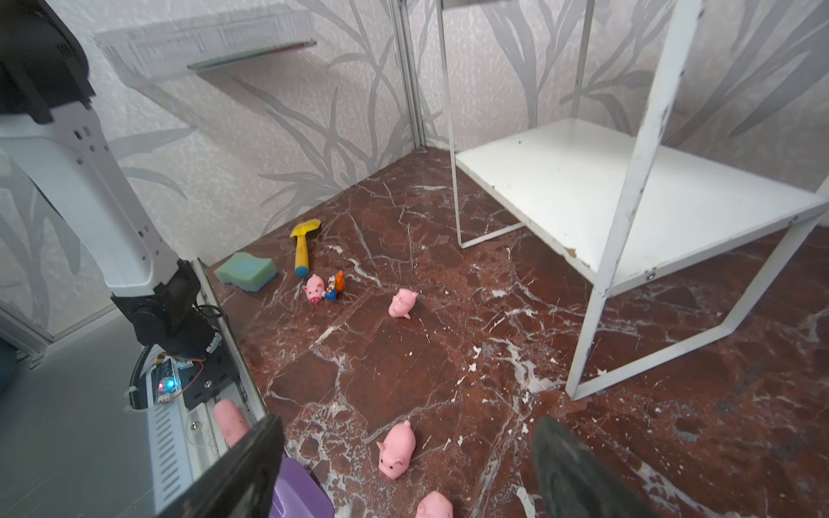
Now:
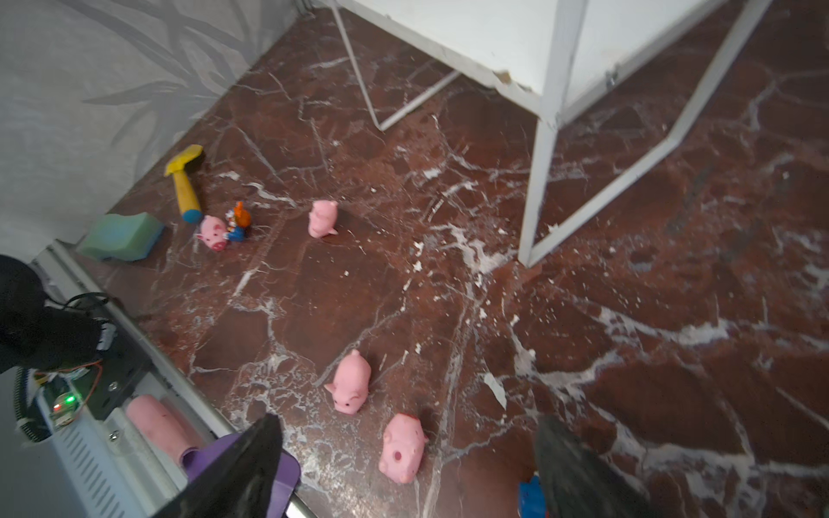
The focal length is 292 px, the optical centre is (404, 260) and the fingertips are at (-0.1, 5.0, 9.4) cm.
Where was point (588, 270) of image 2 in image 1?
[632, 422]
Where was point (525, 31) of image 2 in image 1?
[591, 225]
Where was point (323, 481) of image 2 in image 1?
out of view
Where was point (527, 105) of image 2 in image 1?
[585, 275]
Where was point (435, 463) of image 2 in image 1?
out of view
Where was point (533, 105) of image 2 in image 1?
[590, 277]
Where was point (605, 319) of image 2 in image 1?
[645, 475]
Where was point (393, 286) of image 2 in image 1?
[449, 377]
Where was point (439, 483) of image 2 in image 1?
out of view
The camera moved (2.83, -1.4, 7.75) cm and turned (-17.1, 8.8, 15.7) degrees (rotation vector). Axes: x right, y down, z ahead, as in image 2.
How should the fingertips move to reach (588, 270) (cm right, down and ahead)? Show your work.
Same point in image 1: (632, 422)
Lens distortion: small
Without the rotation = (632, 422) rotated by (17.1, -8.8, -15.7) degrees = (571, 264)
Parallax in x = 571 - 588 = -17 px
Pixels from centre = 571 - 404 = 167 px
Depth = (focal length * move right - pixels from centre * move ahead) / parallax = (292 * 2.83 - 167 * 7.75) / (-17) = (826.36 - 1294.25) / (-17) = -467.89 / (-17) = 27.5 cm
Right of the camera = (x - centre x) * depth / focal length = (588 - 404) * 27.5 / 292 = 17.3 cm
Down from the camera = (y - centre y) * depth / focal length = (270 - 260) * 27.5 / 292 = 0.9 cm
Offset = (right, down, depth) - fingertips = (17.3, 0.9, 27.5) - (-0.1, 5.0, 9.4) = (17.4, -4.1, 18.1) cm
Between the fingers? no
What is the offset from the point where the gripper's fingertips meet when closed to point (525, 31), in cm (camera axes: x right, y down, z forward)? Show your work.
Same point in image 1: (591, 225)
Lens distortion: small, but non-square pixels can throw off triangulation
Depth ~ 18.0 cm
Right of the camera ~ 7.5 cm
Down from the camera ~ -13.3 cm
Offset = (right, down, depth) - fingertips = (7.5, -13.3, 18.0) - (-0.1, 5.0, 9.4) = (7.6, -18.3, 8.6) cm
Between the fingers? no
